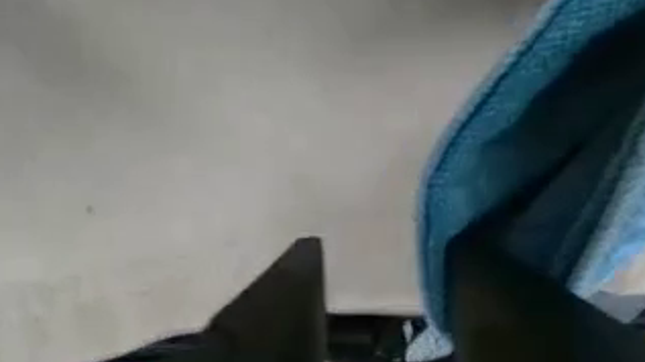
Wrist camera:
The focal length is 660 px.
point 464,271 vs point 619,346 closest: point 619,346
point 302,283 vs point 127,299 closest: point 302,283
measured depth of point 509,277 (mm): 86
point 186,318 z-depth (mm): 171
